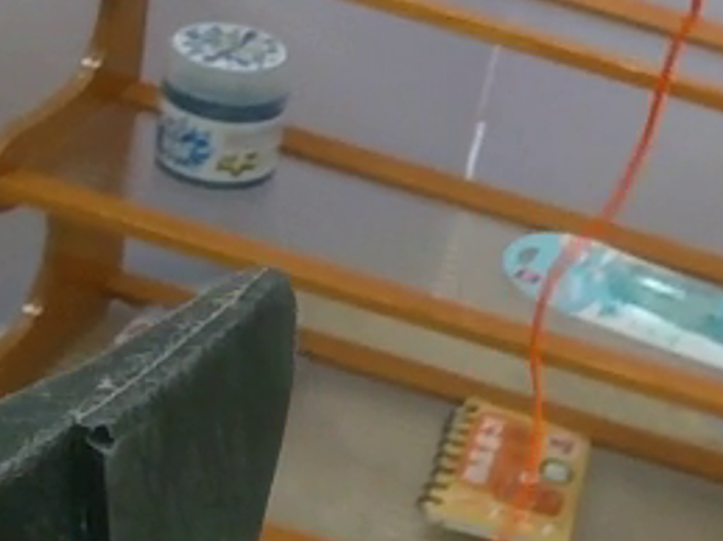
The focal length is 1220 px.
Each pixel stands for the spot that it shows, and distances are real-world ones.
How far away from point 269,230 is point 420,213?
0.086m

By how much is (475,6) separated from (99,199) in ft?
0.692

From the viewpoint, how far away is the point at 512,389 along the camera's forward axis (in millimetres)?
820

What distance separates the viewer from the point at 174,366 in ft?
0.386

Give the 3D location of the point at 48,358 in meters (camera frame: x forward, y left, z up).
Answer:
(0.746, 0.171, -0.048)

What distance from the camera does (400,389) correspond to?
0.782m

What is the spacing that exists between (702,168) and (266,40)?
0.302 metres

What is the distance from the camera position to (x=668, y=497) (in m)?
0.741

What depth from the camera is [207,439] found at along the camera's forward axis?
0.125 m

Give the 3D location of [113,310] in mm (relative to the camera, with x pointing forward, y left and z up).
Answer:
(787, 145, -23)

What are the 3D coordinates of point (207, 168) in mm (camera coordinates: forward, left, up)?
(664, 77, 54)

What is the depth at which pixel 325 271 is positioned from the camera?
2.019 feet

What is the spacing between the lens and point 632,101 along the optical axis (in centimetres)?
83.1

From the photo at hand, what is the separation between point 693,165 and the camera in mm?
792

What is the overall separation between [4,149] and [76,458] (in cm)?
56.4

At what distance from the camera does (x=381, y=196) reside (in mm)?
697

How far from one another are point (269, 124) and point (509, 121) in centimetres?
33.2

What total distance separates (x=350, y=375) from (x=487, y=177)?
267 millimetres
